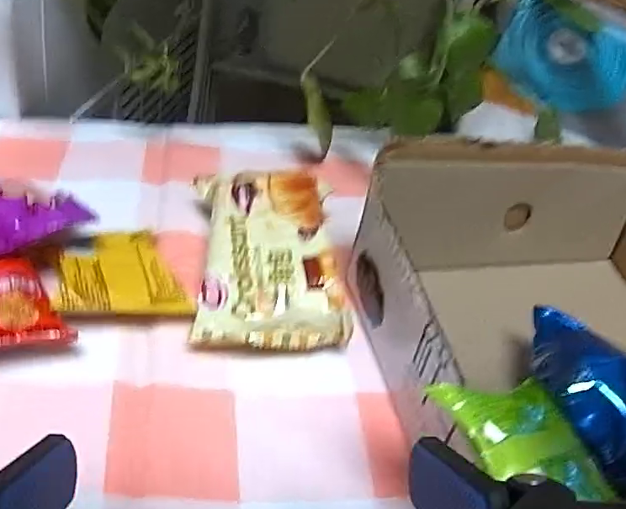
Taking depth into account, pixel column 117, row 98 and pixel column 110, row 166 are 21.4 cm apart.
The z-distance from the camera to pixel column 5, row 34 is 38.2 cm.
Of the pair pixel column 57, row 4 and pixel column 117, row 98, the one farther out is pixel column 117, row 98.
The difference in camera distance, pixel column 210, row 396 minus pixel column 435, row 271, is -8.1 cm.
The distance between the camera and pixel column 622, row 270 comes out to 37.2 cm.
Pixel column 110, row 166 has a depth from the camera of 39.5 cm.
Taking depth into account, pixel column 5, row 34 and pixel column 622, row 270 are 44.3 cm apart.
